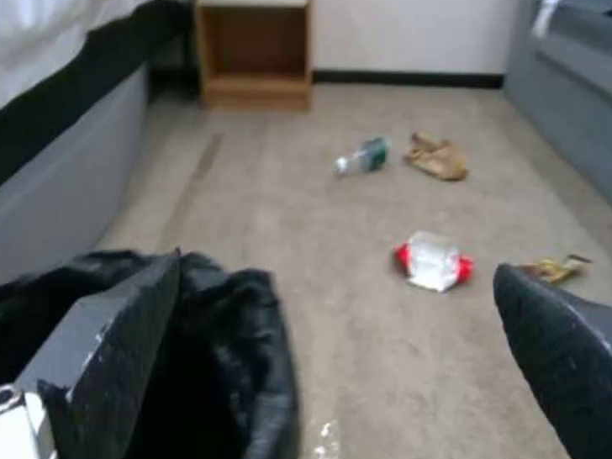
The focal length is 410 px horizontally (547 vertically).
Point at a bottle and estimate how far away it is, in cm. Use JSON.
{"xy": [363, 156], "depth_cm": 113.4}
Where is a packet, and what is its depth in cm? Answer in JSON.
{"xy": [434, 261], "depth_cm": 79.4}
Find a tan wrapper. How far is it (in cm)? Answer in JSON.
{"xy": [436, 156], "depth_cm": 114.9}
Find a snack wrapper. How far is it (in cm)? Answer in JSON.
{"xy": [557, 267], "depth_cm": 82.4}
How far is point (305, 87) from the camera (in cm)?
148.7
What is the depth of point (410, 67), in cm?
174.2
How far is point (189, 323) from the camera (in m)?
0.339
